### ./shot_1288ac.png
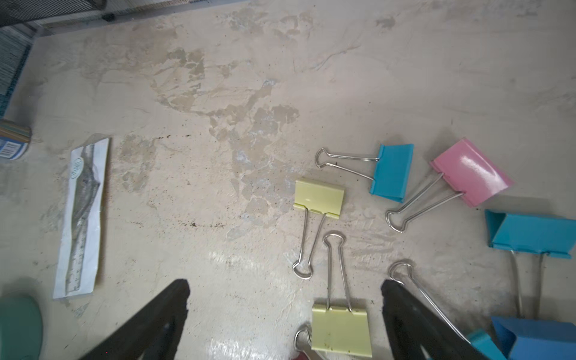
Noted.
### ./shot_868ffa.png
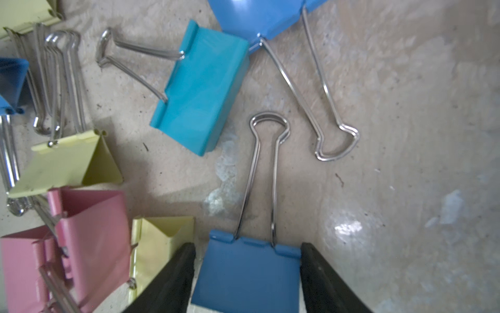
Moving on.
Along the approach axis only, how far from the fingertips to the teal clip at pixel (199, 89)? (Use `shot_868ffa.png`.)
0.025 m ahead.
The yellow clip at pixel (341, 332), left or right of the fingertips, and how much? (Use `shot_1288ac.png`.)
Maybe 0.050 m right.
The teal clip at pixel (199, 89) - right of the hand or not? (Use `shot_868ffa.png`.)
No.
